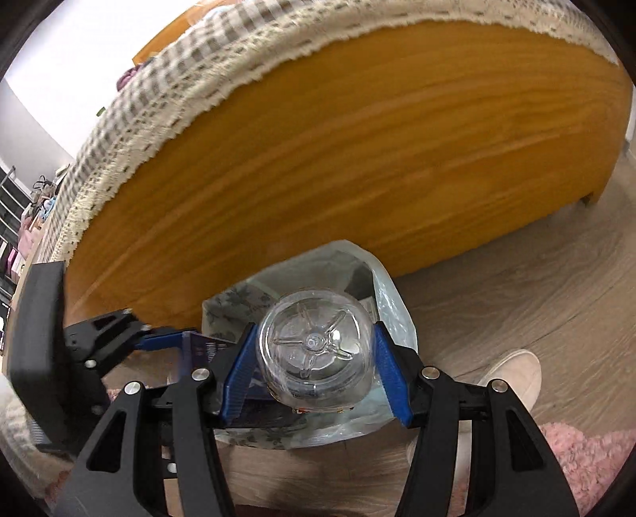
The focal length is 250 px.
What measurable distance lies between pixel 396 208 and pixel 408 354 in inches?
6.90

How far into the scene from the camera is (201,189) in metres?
0.18

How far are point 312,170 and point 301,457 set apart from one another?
46.3 cm

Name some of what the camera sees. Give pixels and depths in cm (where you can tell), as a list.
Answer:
- pink rug (588, 457)
- clear plastic bottle (316, 350)
- lace-edged cover (167, 103)
- floor (516, 286): 32.9 cm

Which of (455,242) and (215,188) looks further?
(455,242)

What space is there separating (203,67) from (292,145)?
87mm

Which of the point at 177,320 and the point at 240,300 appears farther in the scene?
the point at 177,320

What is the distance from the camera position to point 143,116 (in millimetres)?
119

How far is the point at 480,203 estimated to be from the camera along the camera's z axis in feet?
0.79

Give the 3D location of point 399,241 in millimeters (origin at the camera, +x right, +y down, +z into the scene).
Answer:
(100, -27, 284)

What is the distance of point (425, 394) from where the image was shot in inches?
2.64

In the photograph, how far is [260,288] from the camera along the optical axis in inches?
12.15

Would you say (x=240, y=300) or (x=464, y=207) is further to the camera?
(x=240, y=300)

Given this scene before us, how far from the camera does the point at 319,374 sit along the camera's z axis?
0.11 m

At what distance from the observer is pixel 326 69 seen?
0.379 feet

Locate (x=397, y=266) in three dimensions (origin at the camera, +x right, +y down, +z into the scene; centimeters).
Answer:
(11.5, 0.4, 33.7)

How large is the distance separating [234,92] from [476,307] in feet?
1.44

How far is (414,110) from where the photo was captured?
144mm
